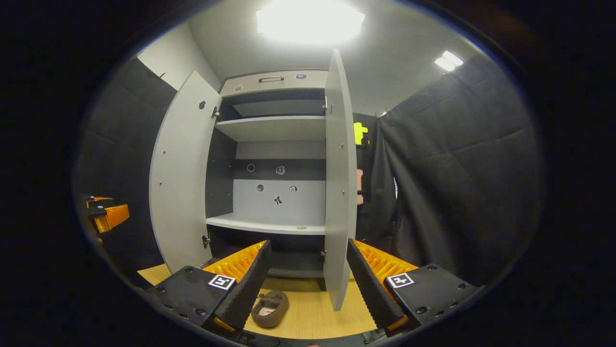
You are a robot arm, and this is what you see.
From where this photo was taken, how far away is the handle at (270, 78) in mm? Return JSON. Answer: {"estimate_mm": 606}
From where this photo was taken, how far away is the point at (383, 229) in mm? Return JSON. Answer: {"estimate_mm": 1130}
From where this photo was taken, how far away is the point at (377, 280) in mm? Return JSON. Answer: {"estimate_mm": 68}
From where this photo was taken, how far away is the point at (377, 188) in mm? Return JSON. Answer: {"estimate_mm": 1221}
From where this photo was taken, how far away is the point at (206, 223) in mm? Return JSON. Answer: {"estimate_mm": 495}
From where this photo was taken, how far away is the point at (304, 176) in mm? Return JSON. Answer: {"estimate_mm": 870}
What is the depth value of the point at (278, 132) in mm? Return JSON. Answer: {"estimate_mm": 749}
